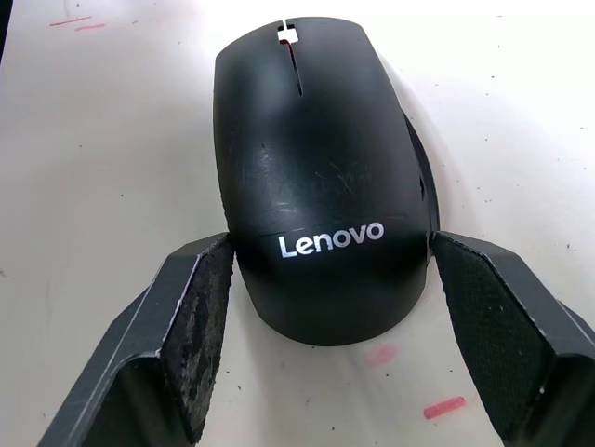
camera distance: the point at (225, 185) less than the point at (396, 421)? Reply YES or NO.
NO
camera to the glossy black mouse cover near (311, 167) distance pls
In m, please.
0.098 m
Estimate depth: the point at (514, 255). In m, please.
0.074 m
Is the distance from the camera to the point at (517, 341) smaller than the distance from the camera to the point at (414, 390)? Reply YES or NO.
YES
